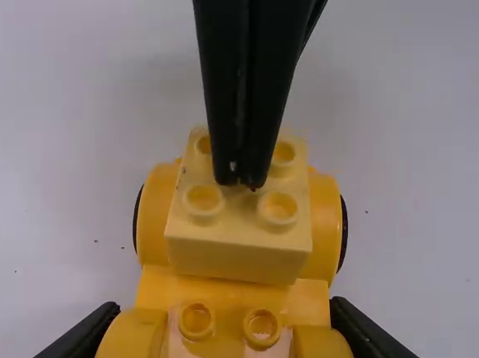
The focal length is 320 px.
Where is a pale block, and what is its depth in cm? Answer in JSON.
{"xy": [238, 255], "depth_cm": 7.3}
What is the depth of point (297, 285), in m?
0.087
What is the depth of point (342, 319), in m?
0.082
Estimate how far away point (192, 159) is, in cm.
7.8
